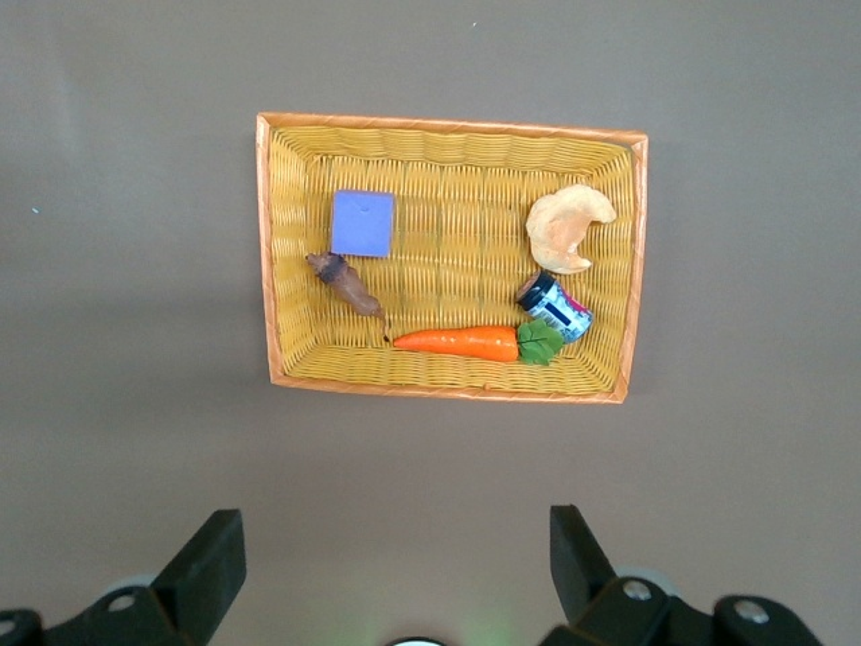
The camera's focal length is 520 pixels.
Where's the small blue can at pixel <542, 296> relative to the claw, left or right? Right.
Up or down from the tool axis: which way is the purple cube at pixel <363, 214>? Up.
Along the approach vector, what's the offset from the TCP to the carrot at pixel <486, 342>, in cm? 42.7 centimetres.
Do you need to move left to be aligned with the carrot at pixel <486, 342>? No.
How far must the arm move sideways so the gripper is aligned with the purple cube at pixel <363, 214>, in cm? Left: 5.6 centimetres.
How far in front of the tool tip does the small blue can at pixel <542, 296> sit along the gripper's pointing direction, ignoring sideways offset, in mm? 406 millimetres.
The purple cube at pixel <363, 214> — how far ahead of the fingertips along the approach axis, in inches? 15.1 inches.
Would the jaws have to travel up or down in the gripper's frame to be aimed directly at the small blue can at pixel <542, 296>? Up.
